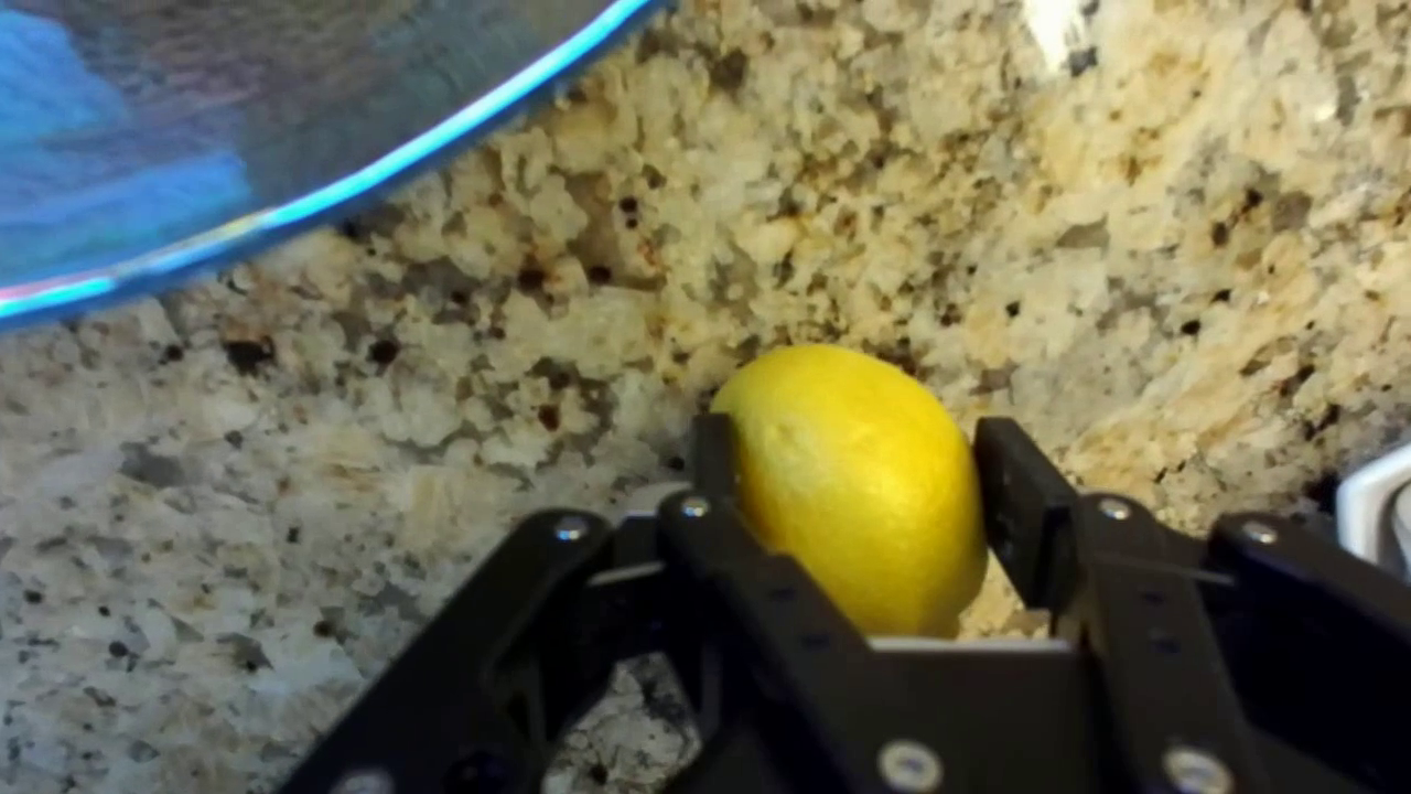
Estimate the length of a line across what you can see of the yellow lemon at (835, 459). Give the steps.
Physical size: about 6.5 cm
Opposite edges: (735, 372), (982, 586)
Apparent size = sqrt((982 - 735)^2 + (586 - 372)^2) = 327 px
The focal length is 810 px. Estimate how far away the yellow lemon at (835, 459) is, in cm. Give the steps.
Depth = focal length * physical size / apparent size = 810 * 6.5 / 327 = 16.1 cm
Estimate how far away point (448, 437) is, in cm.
19.3
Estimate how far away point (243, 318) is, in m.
0.177
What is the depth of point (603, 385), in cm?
19.4
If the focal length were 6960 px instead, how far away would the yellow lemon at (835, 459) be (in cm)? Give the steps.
Depth = focal length * physical size / apparent size = 6960 * 6.5 / 327 = 138.3 cm
